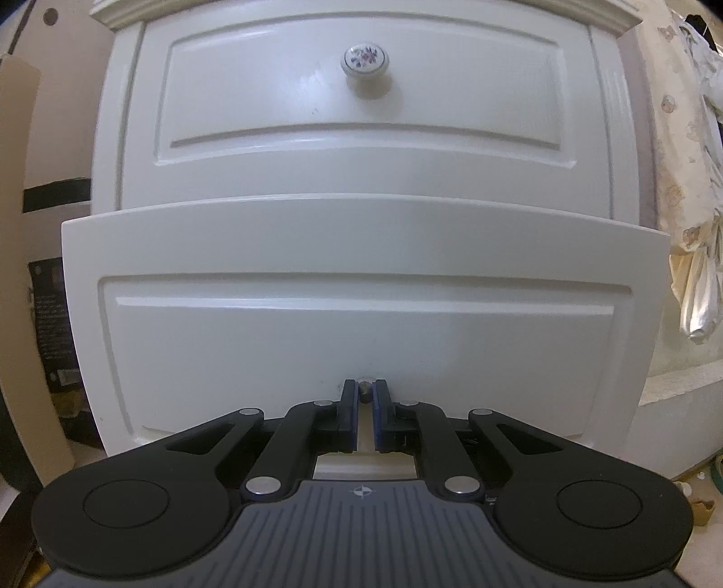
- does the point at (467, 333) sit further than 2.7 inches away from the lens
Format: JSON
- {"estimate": true}
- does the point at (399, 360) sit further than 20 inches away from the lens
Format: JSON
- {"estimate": false}
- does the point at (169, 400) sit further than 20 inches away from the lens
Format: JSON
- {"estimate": false}
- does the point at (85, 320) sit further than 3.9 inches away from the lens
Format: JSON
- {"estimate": true}
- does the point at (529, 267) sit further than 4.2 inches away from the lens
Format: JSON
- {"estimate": true}
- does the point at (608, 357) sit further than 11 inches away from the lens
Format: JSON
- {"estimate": false}
